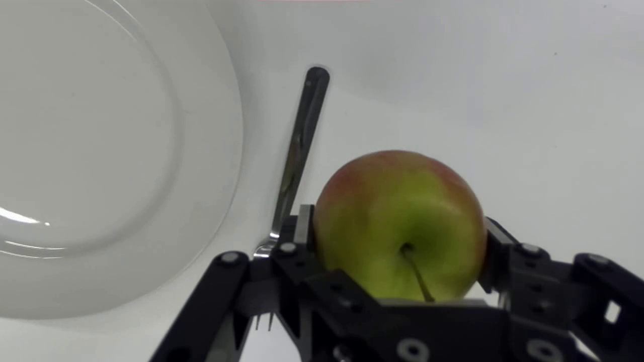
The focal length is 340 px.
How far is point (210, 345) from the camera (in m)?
0.08
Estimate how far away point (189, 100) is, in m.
0.21
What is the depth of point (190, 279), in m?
0.26
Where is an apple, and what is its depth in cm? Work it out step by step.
Pixel: (397, 216)
Opposite edges: (314, 219), (486, 231)
Span in the image = sqrt((486 - 314)**2 + (231 - 219)**2) = 172 px
Real span ~ 6.7 cm
Distance = focal length * real span / span in the image = 340 * 6.7 / 172 = 13.2 cm
